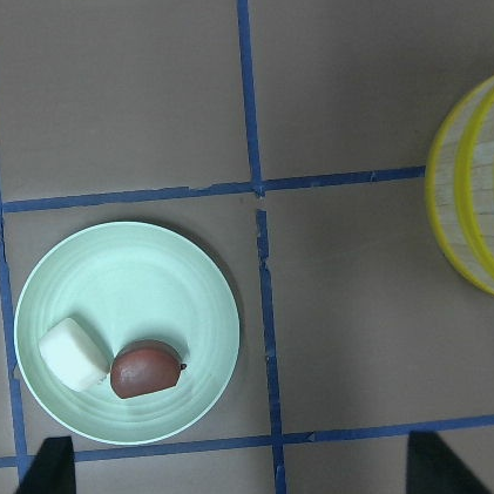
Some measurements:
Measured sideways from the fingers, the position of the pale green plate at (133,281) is 0.072 m left.
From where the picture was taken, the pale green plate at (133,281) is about 0.504 m away.
